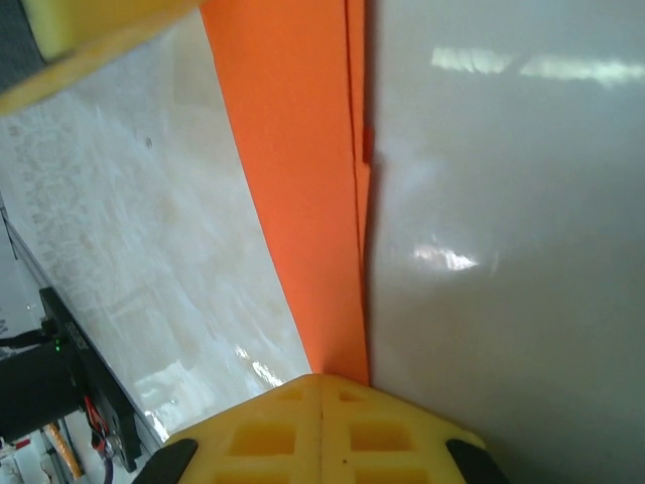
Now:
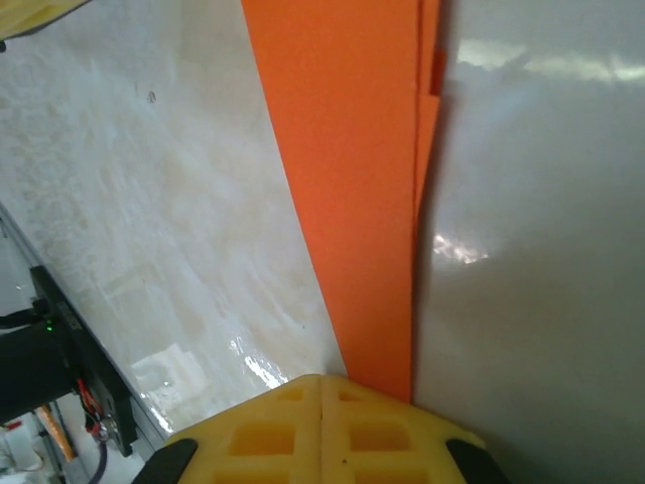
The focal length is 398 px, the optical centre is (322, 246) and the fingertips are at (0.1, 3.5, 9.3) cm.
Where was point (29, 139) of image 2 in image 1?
[39, 164]
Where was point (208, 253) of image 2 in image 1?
[199, 282]
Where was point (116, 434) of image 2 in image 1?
[121, 450]
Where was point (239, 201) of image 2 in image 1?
[223, 236]
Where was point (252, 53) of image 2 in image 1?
[227, 119]
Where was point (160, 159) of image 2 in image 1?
[156, 197]
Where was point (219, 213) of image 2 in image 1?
[207, 246]
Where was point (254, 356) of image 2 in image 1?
[244, 376]
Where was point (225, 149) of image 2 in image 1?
[210, 191]
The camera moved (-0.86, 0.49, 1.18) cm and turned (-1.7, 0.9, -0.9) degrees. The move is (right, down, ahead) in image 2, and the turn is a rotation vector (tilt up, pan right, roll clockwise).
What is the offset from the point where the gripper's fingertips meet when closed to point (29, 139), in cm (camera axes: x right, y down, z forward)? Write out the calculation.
In image 1: (39, 164)
Lens distortion: small
With the camera's turn undone = (39, 164) rotated by (1.7, -0.9, 0.9) degrees = (29, 146)
Shift in y = 146 - 139 = 7 px, too small to triangulate
Depth ≈ 24.6 cm
Right of the camera ≈ -18.4 cm
Down from the camera ≈ -6.7 cm
Offset = (right, down, depth) - fingertips = (-18.4, -6.7, 24.6) - (0.1, 3.5, 9.3) = (-18.5, -10.2, 15.3) cm
Would closing now pinch that exact spot? no
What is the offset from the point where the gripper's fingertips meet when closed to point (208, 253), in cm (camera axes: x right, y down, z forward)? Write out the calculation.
In image 1: (199, 282)
Lens distortion: small
With the camera's turn undone = (199, 282) rotated by (1.7, -0.9, 0.9) degrees = (192, 268)
Shift in x = 192 - 208 = -16 px
Pixels from centre = 192 - 322 = -130 px
Depth = (focal length × move right - pixels from centre × move ahead) / shift = (398 × (-0.86) - (-130) × 1.18) / (-16) = (-342.28 - (-153.4)) / (-16) = -188.88 / (-16) = 11.8 cm
Right of the camera = (x - centre x) × depth / focal length = (208 - 322) × 11.8 / 398 = -3.4 cm
Down from the camera = (y - centre y) × depth / focal length = (253 - 246) × 11.8 / 398 = 0.2 cm
Offset = (right, down, depth) - fingertips = (-3.4, 0.2, 11.8) - (0.1, 3.5, 9.3) = (-3.5, -3.3, 2.5) cm
Would closing now pinch that exact spot? no
